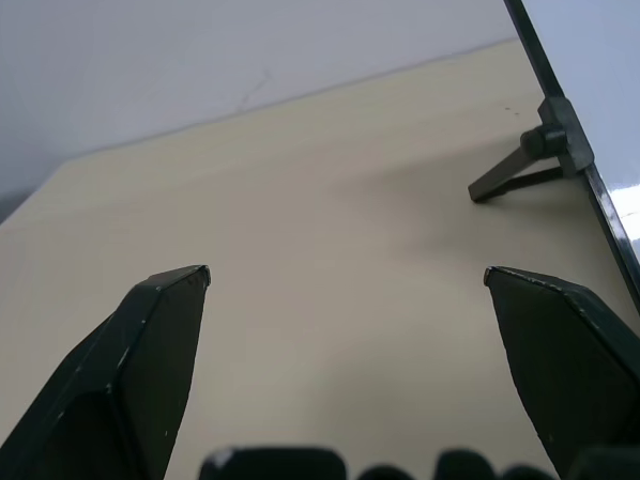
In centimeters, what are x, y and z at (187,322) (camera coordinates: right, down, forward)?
(-2.7, 1.7, 8.6)

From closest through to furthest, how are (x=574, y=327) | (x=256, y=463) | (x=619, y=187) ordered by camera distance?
(x=256, y=463) < (x=574, y=327) < (x=619, y=187)

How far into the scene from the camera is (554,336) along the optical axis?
0.077 meters

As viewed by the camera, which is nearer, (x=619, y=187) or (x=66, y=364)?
(x=66, y=364)

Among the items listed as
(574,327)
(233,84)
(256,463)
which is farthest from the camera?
(233,84)

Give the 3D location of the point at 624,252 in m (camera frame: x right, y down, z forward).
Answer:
(0.116, 0.005, 0.161)

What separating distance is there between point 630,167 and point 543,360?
130 millimetres

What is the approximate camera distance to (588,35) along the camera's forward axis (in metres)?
0.183

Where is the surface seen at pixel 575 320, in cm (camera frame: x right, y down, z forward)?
(4.3, 1.4, 7.1)

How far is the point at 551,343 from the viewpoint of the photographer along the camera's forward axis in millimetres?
78

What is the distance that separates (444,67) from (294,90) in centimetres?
19.1

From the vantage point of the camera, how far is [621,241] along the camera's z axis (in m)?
0.162

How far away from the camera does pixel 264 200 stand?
1.208ft

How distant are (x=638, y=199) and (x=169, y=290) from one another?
177 millimetres

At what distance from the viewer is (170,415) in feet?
0.247

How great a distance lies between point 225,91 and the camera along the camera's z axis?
0.553 metres

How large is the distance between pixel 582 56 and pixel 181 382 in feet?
0.665

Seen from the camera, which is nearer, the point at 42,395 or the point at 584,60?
the point at 42,395

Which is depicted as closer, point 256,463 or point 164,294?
point 256,463

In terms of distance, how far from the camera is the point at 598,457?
0.166ft

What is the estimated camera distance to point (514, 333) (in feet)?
0.299
